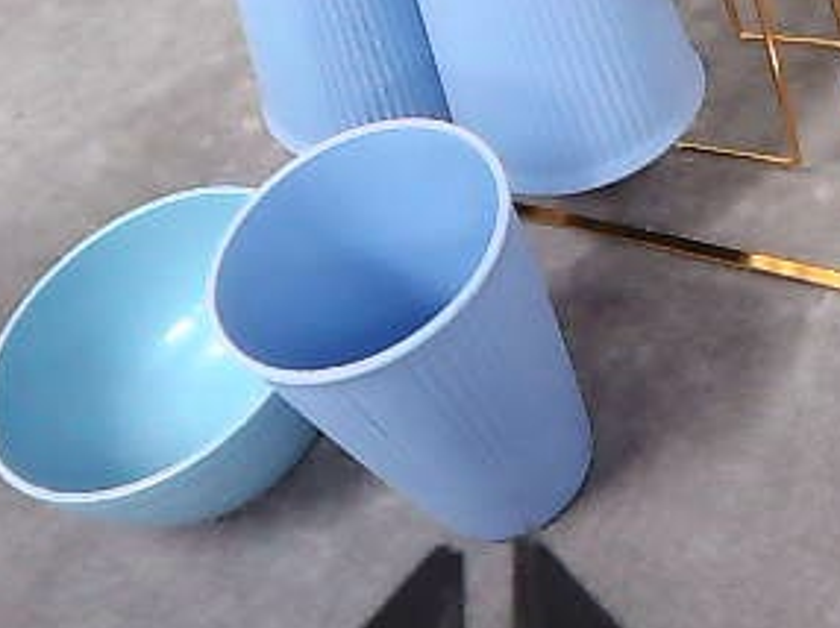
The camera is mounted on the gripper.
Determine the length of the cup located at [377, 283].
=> 12.0 centimetres
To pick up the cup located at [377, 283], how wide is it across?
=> 7.2 centimetres
